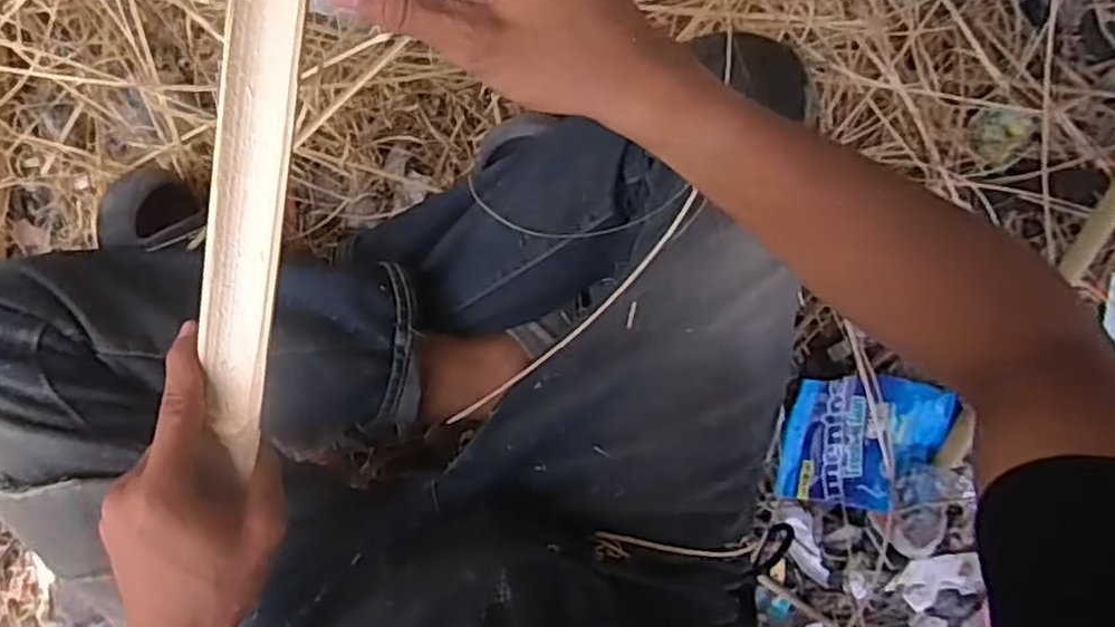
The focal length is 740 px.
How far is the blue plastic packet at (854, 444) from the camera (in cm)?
77.7
